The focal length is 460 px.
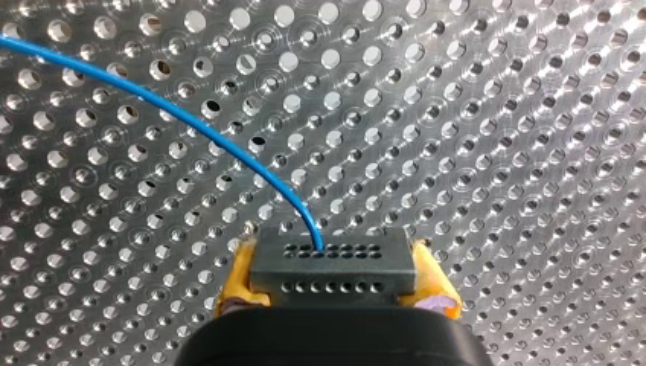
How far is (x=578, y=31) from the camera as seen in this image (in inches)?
8.79

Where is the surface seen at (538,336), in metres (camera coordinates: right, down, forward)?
(0.146, 0.096, 0.315)

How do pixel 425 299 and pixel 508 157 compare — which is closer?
pixel 425 299

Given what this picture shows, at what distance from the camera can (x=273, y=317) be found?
0.088 m

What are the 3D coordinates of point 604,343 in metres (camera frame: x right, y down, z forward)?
(0.196, 0.104, 0.323)

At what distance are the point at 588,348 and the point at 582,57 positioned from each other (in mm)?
210

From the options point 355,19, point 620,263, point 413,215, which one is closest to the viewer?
point 355,19

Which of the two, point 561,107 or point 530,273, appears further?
point 530,273

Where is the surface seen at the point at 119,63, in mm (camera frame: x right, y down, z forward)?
(-95, -62, 214)

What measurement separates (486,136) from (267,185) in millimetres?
120

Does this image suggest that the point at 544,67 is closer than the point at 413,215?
Yes

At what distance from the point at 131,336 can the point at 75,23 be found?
185 mm

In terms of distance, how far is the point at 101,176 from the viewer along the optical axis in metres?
0.239

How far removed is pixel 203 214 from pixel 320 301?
0.482ft

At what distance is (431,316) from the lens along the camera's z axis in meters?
0.089

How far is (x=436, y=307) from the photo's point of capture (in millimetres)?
123

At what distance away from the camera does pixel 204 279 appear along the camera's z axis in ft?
0.904

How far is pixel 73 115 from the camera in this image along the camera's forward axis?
0.734 feet

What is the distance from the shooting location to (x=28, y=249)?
25.7 centimetres

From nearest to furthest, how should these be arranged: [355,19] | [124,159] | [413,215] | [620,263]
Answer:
[355,19] < [124,159] < [413,215] < [620,263]

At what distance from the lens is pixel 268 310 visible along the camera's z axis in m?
0.090

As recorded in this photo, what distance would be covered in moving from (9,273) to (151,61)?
15.3cm

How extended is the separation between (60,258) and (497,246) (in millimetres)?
255
